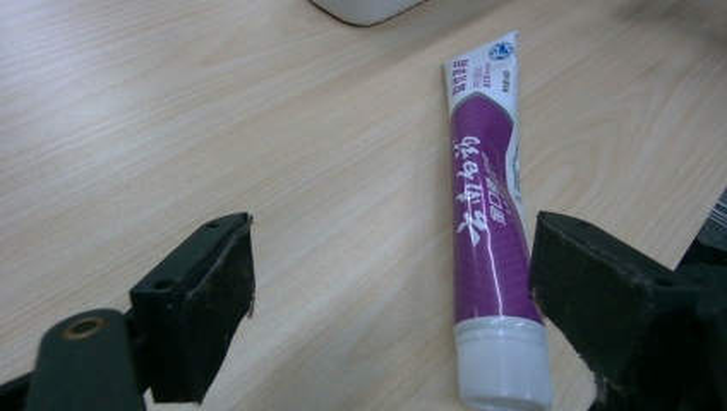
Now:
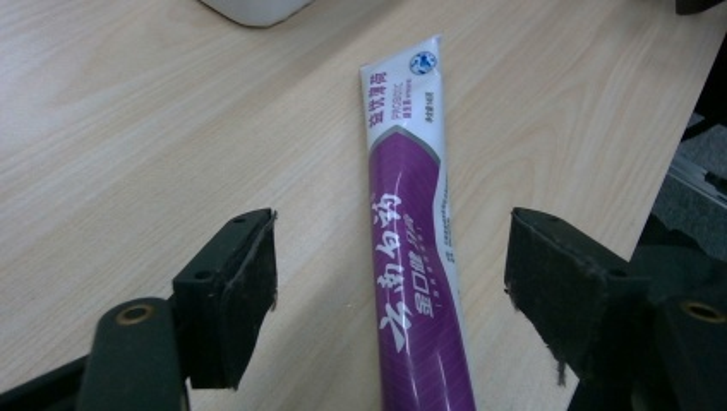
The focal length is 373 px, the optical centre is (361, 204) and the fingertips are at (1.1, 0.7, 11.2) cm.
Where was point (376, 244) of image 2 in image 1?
[457, 172]
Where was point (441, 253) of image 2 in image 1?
[511, 192]
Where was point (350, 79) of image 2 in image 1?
[434, 68]
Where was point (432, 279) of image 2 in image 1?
[505, 202]
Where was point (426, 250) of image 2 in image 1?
[499, 183]
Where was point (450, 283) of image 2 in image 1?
[519, 212]
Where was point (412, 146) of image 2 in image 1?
[490, 107]
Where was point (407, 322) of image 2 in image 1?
[483, 225]
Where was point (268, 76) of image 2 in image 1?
[366, 59]
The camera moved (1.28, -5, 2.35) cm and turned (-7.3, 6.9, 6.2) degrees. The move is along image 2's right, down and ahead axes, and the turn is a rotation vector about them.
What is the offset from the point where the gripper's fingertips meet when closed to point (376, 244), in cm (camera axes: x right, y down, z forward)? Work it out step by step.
In image 1: (457, 172)
Lens distortion: small
Corrected for the turn = (457, 172) rotated by (7.3, -6.9, -6.2) degrees = (405, 117)
Shift in y = 117 - 244 = -127 px
Pixels from centre = 117 - 204 = -87 px
Depth = (focal length × move down - pixels from centre × move ahead) / shift = (373 × (-5) - (-87) × 2.35) / (-127) = (-1865 - (-204.45)) / (-127) = -1660.55 / (-127) = 13.1 cm
Right of the camera = (x - centre x) × depth / focal length = (376 - 361) × 13.1 / 373 = 0.5 cm
Down from the camera = (y - centre y) × depth / focal length = (244 - 204) × 13.1 / 373 = 1.4 cm
From the fingertips = (right, down, depth) - fingertips = (0.5, 1.4, 13.1) - (1.1, 0.7, 11.2) = (-0.6, 0.7, 1.9) cm
Is that point where the fingertips would close? no
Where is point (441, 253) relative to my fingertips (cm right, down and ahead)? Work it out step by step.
In image 1: (511, 192)
Lens distortion: small
Corrected for the turn = (511, 192) rotated by (7.3, -6.9, -6.2) degrees = (458, 132)
Shift in y = 132 - 253 = -121 px
Pixels from centre = 132 - 204 = -72 px
Depth = (focal length × move down - pixels from centre × move ahead) / shift = (373 × (-5) - (-72) × 2.35) / (-121) = (-1865 - (-169.2)) / (-121) = -1695.8 / (-121) = 14.0 cm
Right of the camera = (x - centre x) × depth / focal length = (441 - 361) × 14.0 / 373 = 3.0 cm
Down from the camera = (y - centre y) × depth / focal length = (253 - 204) × 14.0 / 373 = 1.8 cm
From the fingertips = (right, down, depth) - fingertips = (3.0, 1.8, 14.0) - (1.1, 0.7, 11.2) = (1.9, 1.1, 2.8) cm
Is that point where the fingertips would close? no
